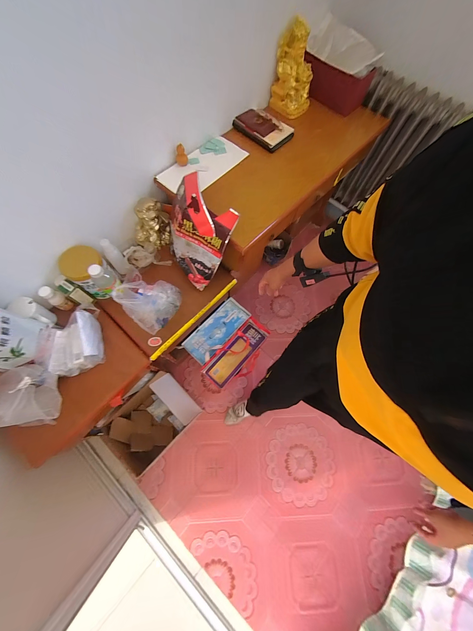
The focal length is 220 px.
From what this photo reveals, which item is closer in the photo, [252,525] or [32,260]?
[32,260]

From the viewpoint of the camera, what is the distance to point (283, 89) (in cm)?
94.0

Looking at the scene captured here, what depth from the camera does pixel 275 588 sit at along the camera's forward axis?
971mm

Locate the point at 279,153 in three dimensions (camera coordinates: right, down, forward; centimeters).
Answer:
(18.2, -68.3, 93.7)

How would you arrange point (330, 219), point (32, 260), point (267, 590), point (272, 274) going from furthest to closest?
point (330, 219), point (267, 590), point (32, 260), point (272, 274)

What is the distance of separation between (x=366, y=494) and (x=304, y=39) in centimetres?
198.0

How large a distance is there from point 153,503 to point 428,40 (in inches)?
92.77

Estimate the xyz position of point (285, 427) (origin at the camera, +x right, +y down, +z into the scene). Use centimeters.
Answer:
(27.0, 61.5, 121.8)

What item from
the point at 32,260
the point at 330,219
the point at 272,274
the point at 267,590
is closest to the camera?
the point at 272,274

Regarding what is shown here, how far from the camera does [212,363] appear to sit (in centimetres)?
110.5

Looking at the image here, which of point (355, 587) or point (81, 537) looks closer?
point (81, 537)

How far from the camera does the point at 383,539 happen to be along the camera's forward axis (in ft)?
3.445

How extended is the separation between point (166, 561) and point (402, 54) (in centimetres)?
241.2

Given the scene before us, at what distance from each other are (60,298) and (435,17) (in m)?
1.800

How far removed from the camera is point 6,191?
66.7cm

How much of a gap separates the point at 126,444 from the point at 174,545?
0.522 m

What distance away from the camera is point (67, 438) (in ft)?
2.487

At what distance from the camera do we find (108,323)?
0.867m

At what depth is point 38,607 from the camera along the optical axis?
1.903ft

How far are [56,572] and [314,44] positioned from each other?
7.011 feet

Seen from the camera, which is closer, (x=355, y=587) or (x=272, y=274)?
(x=272, y=274)

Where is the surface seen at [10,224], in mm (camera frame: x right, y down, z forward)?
(-715, -288, 701)

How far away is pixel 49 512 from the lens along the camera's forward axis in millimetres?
802
